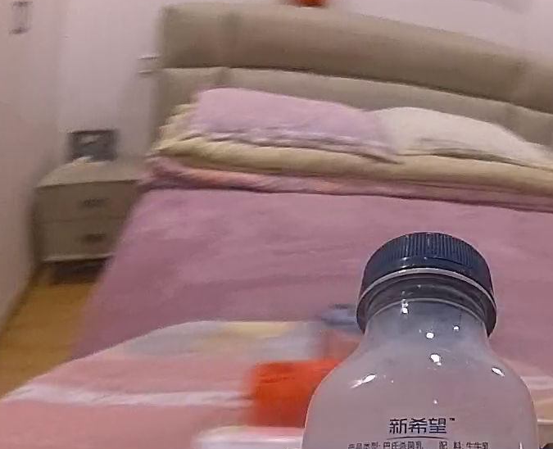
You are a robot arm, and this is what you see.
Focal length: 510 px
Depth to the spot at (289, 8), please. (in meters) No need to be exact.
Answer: 2.05 meters from the camera.
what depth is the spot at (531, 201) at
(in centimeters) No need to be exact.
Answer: 170 centimeters from the camera.
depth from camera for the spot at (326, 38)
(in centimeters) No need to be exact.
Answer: Depth: 204 centimeters.
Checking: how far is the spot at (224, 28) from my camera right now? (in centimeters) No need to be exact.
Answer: The camera is 200 centimeters from the spot at (224, 28).
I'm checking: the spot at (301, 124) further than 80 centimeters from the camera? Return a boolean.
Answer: True
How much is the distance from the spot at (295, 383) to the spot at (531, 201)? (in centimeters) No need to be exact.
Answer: They're about 168 centimeters apart.
